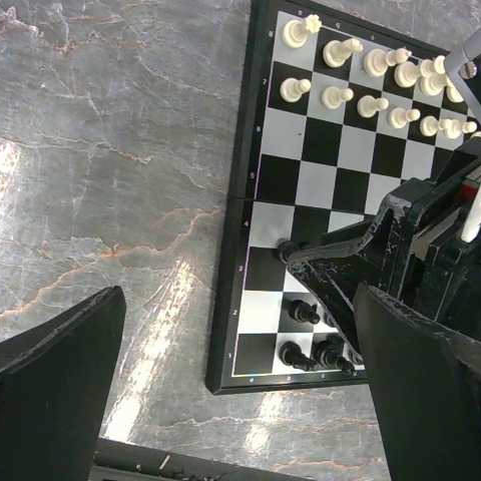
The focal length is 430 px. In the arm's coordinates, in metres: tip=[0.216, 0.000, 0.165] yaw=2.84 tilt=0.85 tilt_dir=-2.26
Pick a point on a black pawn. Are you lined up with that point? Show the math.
Black pawn: pixel (292, 356)
Where the gripper would land if it went straight down: (148, 245)
Offset right in the image: about 0.103 m
Offset up in the image: about -0.087 m
Image right, in the arm's axes = (cos(yaw), sin(yaw)) = (cos(2.84), sin(2.84)) = (-0.955, 0.297)
Image up, in the arm's axes = (-sin(yaw), cos(yaw)) = (-0.297, -0.955)
Move = offset right * image right + offset up * image up = 0.103 * (-0.955, 0.297) + (-0.087) * (-0.297, -0.955) = (-0.073, 0.114) m
Goal = tip + move = (0.216, 0.000) + (-0.073, 0.114) = (0.143, 0.114) m
Length of the move = sqrt((-0.073)^2 + 0.114^2) = 0.135 m
Lined up (within 0.02 m)? 0.135 >= 0.02, so no
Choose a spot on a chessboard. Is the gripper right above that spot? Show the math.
Chessboard: pixel (324, 157)
Where the gripper would land if it went straight down: (148, 245)
Offset right in the image: about 0.127 m
Offset up in the image: about 0.062 m
Image right, in the arm's axes = (cos(yaw), sin(yaw)) = (cos(2.84), sin(2.84)) = (-0.955, 0.297)
Image up, in the arm's axes = (-sin(yaw), cos(yaw)) = (-0.297, -0.955)
Move = offset right * image right + offset up * image up = 0.127 * (-0.955, 0.297) + 0.062 * (-0.297, -0.955) = (-0.140, -0.021) m
Goal = tip + move = (0.216, 0.000) + (-0.140, -0.021) = (0.076, -0.021) m
Length of the move = sqrt((-0.140)^2 + (-0.021)^2) = 0.142 m
Lined up (within 0.02 m)? 0.142 >= 0.02, so no
